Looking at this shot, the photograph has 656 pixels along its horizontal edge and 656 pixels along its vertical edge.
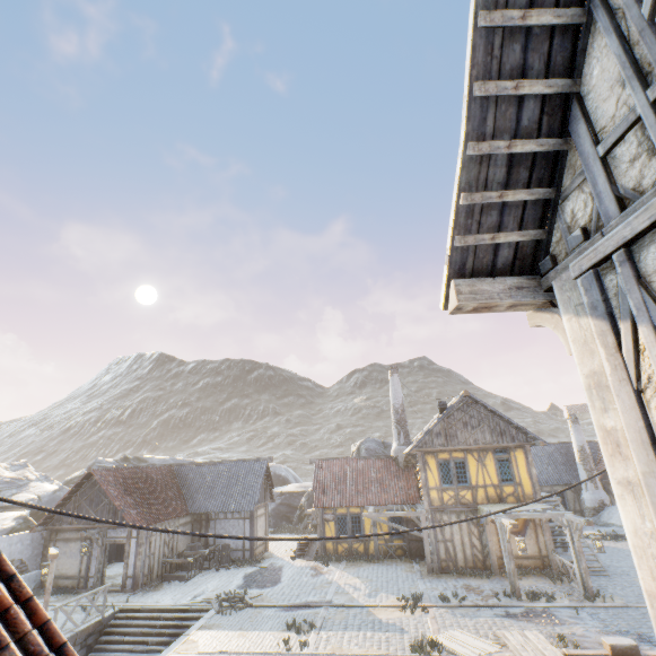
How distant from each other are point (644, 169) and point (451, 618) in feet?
53.0

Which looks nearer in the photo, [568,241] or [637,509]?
[637,509]

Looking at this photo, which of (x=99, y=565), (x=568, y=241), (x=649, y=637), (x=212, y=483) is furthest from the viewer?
(x=212, y=483)

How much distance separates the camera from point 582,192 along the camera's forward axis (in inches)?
112

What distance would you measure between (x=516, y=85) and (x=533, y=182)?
2.44 ft

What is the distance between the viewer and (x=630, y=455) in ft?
7.78

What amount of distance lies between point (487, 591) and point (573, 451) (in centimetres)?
1995

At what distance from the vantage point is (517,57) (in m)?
2.78

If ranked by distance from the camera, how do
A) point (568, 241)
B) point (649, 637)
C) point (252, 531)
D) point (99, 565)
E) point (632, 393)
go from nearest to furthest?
1. point (632, 393)
2. point (568, 241)
3. point (649, 637)
4. point (99, 565)
5. point (252, 531)

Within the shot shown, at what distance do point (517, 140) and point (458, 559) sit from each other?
20987 mm

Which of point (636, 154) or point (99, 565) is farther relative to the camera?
point (99, 565)

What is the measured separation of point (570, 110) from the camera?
2.88m

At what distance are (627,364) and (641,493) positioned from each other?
82 centimetres

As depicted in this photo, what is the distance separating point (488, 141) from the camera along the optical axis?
9.57 ft

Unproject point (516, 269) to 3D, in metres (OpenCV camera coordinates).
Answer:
(1.73, -0.53, 3.36)

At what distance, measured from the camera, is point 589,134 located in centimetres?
271

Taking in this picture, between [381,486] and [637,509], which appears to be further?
[381,486]

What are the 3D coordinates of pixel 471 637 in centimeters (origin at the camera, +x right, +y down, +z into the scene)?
(457, 990, 1150)

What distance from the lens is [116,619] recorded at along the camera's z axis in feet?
50.1

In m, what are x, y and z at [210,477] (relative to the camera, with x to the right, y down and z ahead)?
(-8.25, 10.47, 24.98)

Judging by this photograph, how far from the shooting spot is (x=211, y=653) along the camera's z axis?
37.5 feet

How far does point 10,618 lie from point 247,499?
22.7 metres

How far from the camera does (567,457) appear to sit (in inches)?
1176
